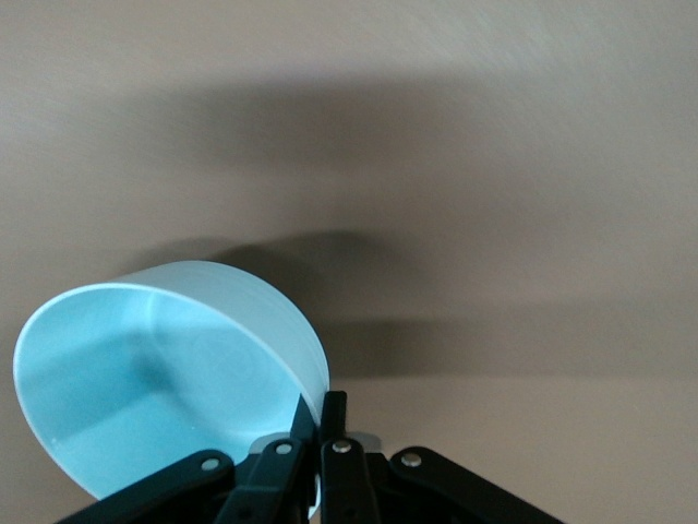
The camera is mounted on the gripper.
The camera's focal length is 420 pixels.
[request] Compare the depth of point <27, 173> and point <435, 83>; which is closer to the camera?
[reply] Point <435, 83>.
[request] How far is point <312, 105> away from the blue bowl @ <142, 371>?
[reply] Roughly 129 mm.
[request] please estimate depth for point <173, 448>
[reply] Roughly 178 mm.
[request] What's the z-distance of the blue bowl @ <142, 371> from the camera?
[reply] Roughly 176 mm.
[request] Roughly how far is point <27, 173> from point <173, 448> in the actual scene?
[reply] Roughly 135 mm.
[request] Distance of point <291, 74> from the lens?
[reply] Roughly 153 mm.
